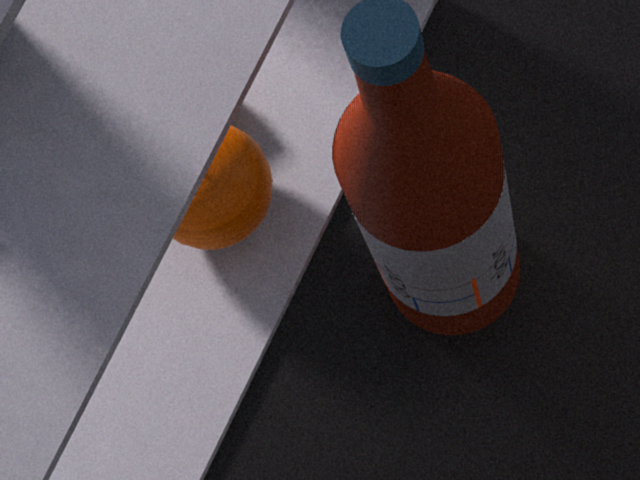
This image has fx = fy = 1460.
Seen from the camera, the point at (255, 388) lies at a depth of 0.828 m.
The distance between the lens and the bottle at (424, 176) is 0.622 m.
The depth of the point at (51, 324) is 0.640 m.
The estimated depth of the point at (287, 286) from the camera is 0.838 m.
